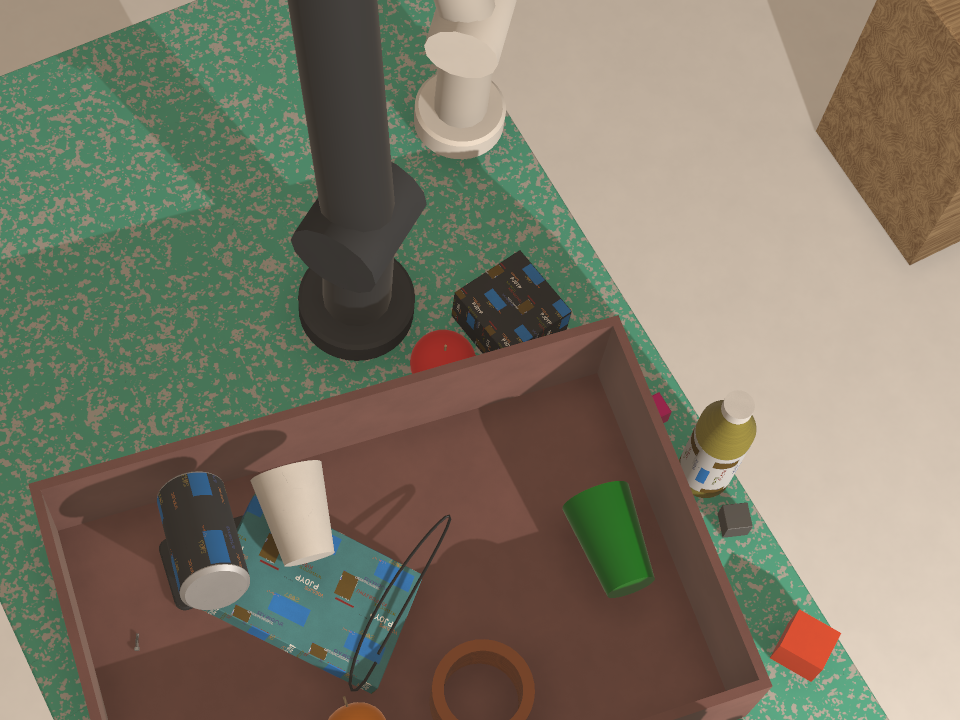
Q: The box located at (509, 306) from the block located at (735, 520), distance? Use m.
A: 0.32
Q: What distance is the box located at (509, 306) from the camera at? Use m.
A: 1.88
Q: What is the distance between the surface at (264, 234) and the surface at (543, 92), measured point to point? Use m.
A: 1.22
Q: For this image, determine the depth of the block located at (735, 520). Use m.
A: 1.83
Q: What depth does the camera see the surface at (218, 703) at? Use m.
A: 1.73
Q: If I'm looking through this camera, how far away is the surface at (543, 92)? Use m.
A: 3.08
